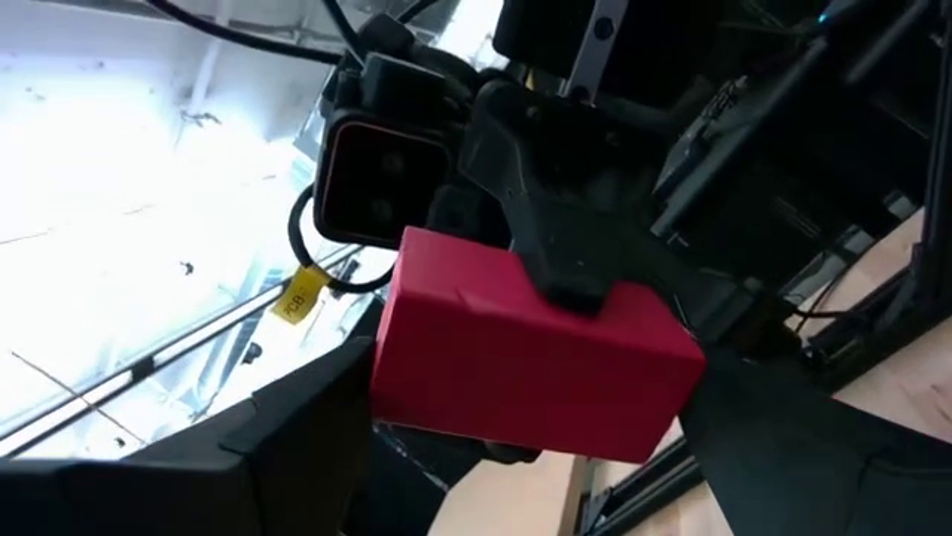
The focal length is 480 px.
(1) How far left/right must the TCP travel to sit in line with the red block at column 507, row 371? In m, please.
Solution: 0.005 m left
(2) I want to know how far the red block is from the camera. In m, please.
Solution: Around 0.089 m
